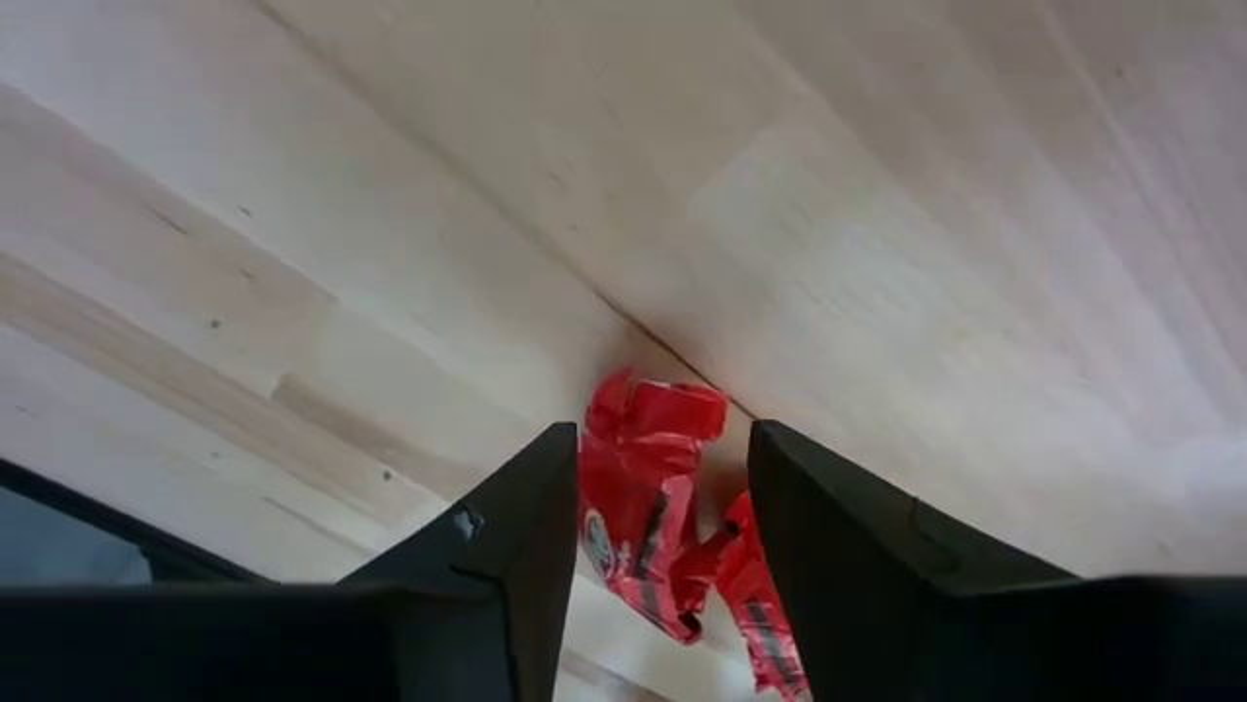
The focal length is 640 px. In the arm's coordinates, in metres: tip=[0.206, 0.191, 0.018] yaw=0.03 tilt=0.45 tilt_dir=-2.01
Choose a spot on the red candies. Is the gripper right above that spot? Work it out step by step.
Red candies: pixel (653, 486)
Where the gripper would land: (683, 439)
Offset right in the image ≈ -0.004 m
Offset up in the image ≈ -0.006 m
Image right, in the arm's axes = (cos(yaw), sin(yaw)) = (cos(0.03), sin(0.03)) = (1.000, 0.030)
Image up, in the arm's axes = (-sin(yaw), cos(yaw)) = (-0.030, 1.000)
Move = offset right × image right + offset up × image up = -0.004 × (1.000, 0.030) + (-0.006) × (-0.030, 1.000) = (-0.004, -0.006) m
Goal = tip + move = (0.206, 0.191) + (-0.004, -0.006) = (0.202, 0.185) m
Length of the move = √((-0.004)² + (-0.006)²) = 0.007 m
Lined up (within 0.02 m)? 0.007 < 0.02, so yes
